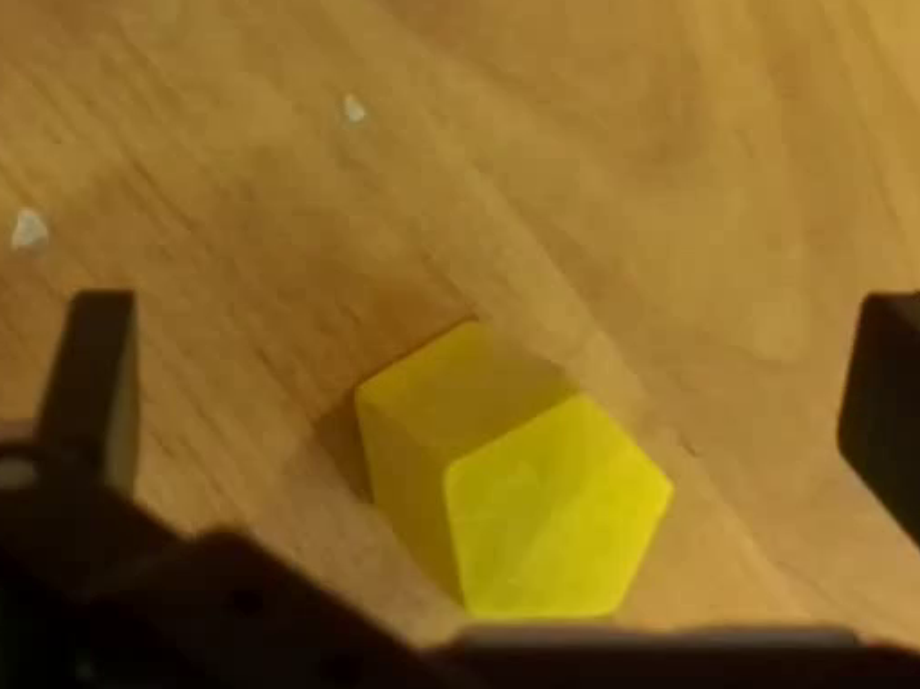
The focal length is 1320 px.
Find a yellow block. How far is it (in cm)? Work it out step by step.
Pixel: (523, 497)
Endpoints: (391, 367), (622, 598)
Span in the image = √((622 − 391)² + (598 − 367)²) = 327 px
Actual span ≈ 5.4 cm
Depth = focal length × actual span ÷ span in the image = 1320 × 5.4 ÷ 327 = 21.8 cm
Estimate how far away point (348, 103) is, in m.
0.228
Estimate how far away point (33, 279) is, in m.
0.219
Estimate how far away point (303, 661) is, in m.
0.084
